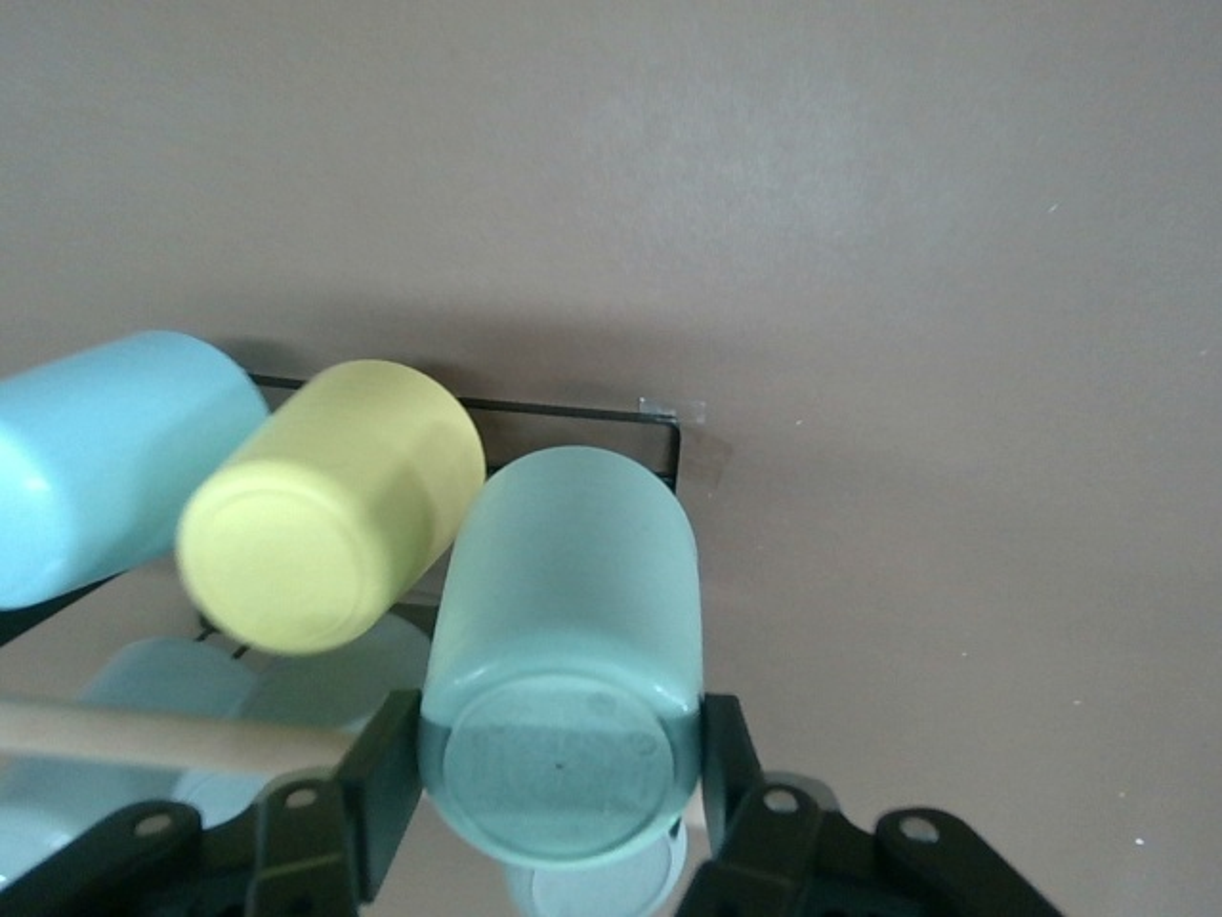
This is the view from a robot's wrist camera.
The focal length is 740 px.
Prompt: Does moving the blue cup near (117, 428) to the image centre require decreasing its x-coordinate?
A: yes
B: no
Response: B

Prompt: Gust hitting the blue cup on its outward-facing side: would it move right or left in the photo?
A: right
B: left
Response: A

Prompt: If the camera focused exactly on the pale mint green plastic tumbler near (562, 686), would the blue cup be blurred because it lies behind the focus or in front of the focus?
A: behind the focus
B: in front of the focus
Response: A

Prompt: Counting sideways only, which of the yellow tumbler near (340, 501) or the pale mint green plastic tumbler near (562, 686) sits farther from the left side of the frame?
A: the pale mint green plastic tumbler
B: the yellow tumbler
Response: A

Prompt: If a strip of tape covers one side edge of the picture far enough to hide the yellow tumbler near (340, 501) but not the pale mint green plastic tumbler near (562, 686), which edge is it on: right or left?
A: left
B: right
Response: A

